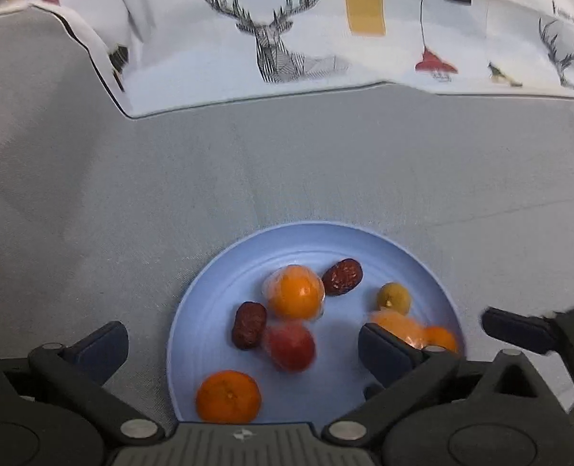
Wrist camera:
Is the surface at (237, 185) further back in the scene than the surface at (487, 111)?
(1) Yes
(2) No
(2)
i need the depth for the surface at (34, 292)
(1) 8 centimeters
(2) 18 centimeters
(2)
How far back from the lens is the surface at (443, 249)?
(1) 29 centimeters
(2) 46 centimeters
(1)
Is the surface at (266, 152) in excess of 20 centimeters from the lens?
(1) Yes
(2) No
(1)
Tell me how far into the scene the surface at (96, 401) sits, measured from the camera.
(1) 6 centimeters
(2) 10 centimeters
(1)
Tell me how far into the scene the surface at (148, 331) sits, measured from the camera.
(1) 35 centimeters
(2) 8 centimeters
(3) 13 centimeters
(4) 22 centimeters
(4)
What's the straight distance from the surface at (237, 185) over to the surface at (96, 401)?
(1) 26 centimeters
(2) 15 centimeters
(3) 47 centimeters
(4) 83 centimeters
(1)
